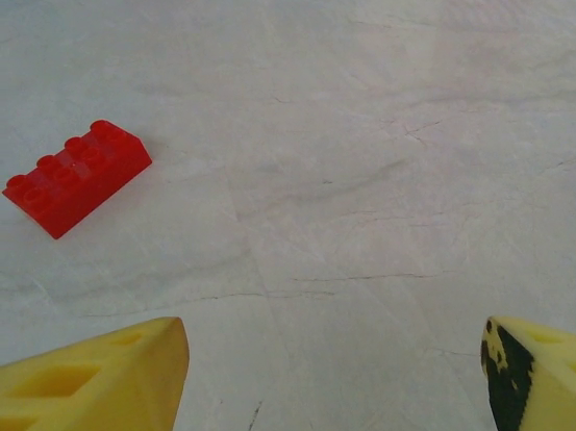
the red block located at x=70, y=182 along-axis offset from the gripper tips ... 11.6 cm
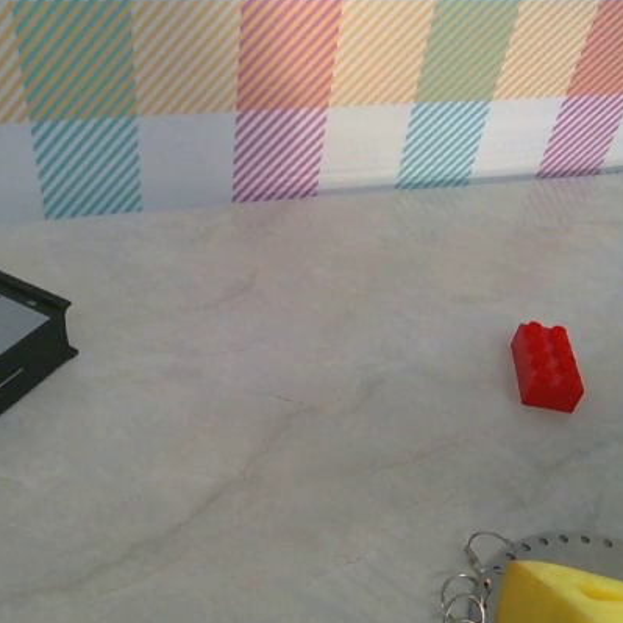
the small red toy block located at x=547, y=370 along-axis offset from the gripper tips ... 27.7 cm
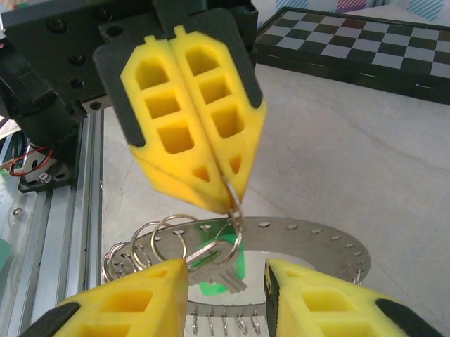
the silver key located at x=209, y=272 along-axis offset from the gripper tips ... 1.4 cm
